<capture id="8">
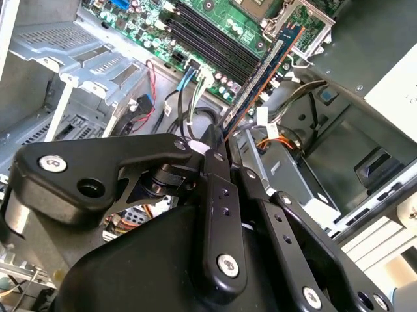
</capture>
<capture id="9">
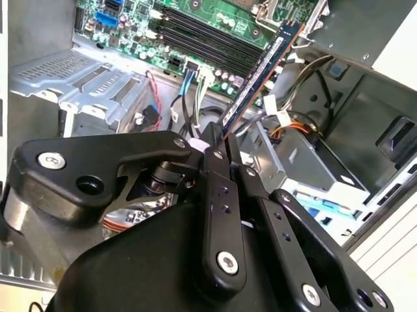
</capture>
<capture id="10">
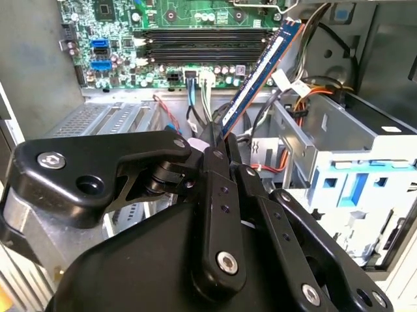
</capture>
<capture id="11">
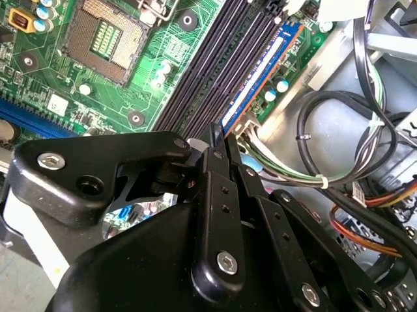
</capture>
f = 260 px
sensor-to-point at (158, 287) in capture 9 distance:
57 millimetres
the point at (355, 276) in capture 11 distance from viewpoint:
84 millimetres
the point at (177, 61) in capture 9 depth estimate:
302 millimetres
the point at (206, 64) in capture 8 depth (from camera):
319 millimetres
